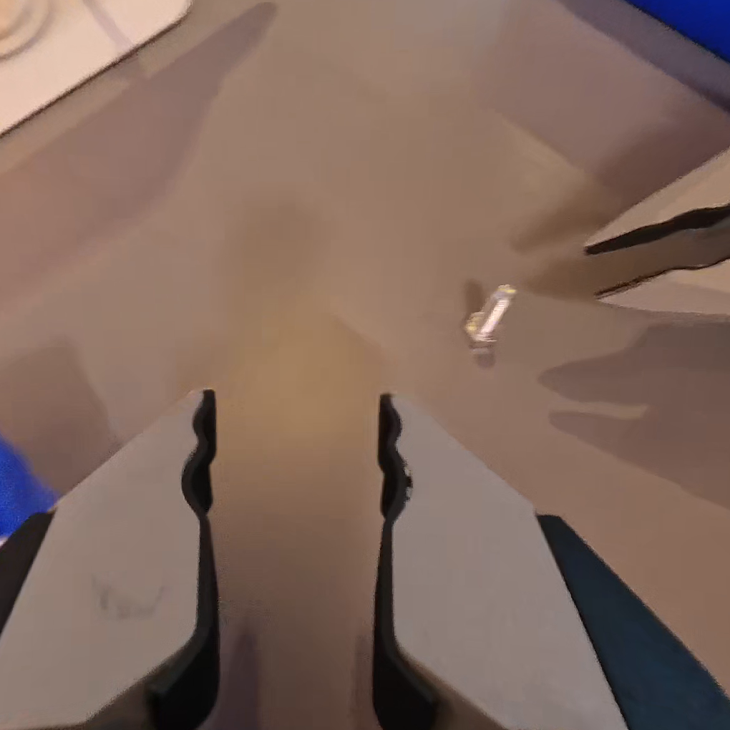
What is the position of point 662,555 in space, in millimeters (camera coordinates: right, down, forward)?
(135, 90, 273)

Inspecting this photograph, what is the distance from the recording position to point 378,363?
0.301m

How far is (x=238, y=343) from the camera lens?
0.980ft

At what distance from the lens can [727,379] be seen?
0.317 metres

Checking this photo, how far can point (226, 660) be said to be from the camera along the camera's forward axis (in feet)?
0.758

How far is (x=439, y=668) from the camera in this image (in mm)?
66

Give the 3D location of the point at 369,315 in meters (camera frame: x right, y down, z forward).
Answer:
(0.000, -0.023, 0.313)

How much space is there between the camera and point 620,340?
0.321 metres

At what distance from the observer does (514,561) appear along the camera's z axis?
8.4 cm

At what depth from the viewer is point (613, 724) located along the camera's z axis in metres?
0.062

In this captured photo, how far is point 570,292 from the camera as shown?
1.085 feet
